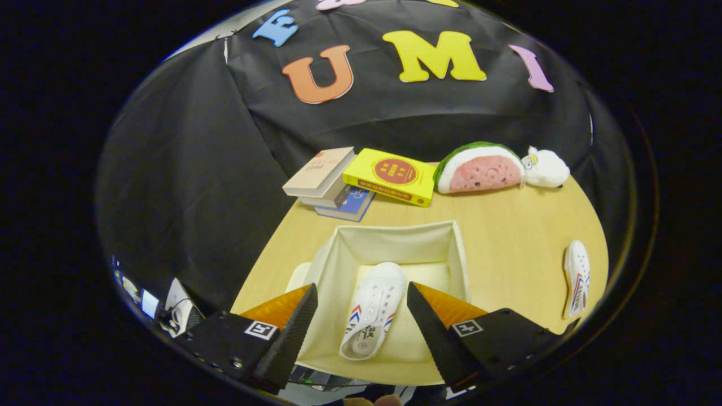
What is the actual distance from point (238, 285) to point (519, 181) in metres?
1.33

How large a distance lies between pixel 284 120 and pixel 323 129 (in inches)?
8.98

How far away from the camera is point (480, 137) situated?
0.60 meters

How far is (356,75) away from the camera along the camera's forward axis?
539 mm

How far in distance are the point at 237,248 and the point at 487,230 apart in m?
1.02

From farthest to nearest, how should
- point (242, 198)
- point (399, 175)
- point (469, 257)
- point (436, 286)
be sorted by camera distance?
point (242, 198) → point (399, 175) → point (469, 257) → point (436, 286)

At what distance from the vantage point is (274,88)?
60.3 centimetres

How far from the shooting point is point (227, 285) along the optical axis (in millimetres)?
630

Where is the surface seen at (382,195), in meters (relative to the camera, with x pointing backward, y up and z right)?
(-0.584, 0.040, 0.051)

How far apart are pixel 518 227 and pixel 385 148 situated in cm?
62.6

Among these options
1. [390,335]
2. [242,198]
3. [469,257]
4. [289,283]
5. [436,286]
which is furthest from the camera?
[242,198]

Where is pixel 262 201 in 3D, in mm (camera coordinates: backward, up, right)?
(-851, 36, -548)

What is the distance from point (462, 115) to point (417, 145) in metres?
0.25

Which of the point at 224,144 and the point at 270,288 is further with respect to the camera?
the point at 224,144

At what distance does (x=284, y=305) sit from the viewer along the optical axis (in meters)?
0.10

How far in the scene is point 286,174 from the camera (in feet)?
3.19

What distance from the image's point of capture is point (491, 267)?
301 millimetres

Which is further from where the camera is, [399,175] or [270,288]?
[399,175]

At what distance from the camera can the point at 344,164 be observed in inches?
23.84

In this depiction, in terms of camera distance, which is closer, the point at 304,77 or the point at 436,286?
the point at 436,286

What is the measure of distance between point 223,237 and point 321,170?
24.21 inches

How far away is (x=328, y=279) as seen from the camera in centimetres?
25.2

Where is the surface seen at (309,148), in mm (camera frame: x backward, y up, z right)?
(-835, 337, -281)
